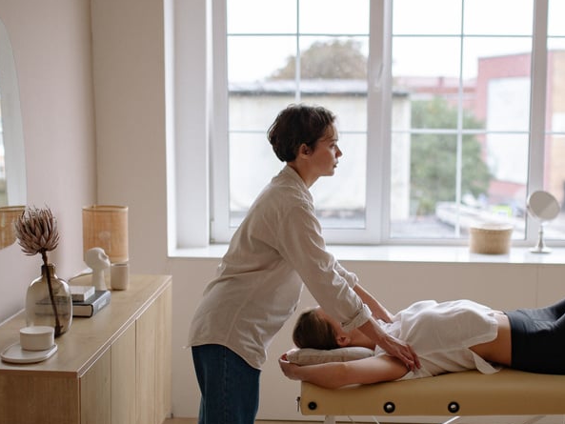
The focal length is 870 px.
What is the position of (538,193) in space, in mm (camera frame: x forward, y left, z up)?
(3977, -1176, 83)

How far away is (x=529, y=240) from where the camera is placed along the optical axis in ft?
13.8

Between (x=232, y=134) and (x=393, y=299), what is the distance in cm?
110

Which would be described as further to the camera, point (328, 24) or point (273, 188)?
point (328, 24)

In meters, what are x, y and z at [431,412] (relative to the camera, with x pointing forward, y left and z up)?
(2.42, -0.42, -0.56)

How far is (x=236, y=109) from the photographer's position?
13.8 feet

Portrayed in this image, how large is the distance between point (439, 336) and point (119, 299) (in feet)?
3.78

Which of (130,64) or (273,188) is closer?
(273,188)

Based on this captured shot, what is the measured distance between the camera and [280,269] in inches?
99.7

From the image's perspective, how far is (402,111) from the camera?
420 cm

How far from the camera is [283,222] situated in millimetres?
2429

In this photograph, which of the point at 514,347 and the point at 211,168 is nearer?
the point at 514,347

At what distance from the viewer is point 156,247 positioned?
12.8 ft

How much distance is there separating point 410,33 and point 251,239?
2.02m

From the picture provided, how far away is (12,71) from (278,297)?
1.15 m

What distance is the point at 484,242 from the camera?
3947 mm

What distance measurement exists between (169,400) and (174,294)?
20.1 inches

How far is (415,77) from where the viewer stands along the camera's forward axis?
418cm

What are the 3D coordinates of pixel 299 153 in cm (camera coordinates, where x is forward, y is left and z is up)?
(251, -5, 17)

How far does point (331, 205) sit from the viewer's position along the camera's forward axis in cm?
425

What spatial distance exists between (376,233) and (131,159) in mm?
1216
